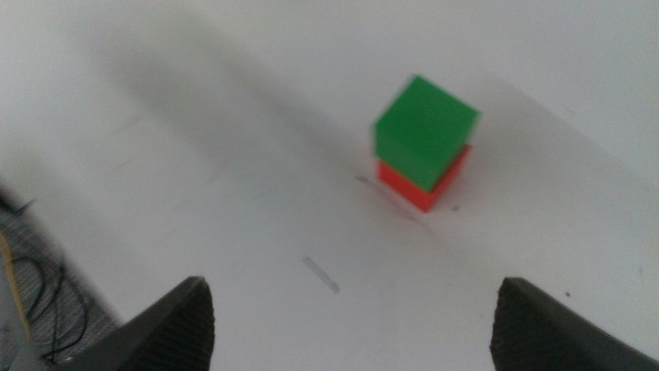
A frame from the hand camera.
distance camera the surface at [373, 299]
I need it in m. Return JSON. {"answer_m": 0.387}
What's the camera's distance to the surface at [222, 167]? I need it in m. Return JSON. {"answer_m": 0.444}
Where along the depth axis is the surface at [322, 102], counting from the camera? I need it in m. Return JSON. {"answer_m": 0.457}
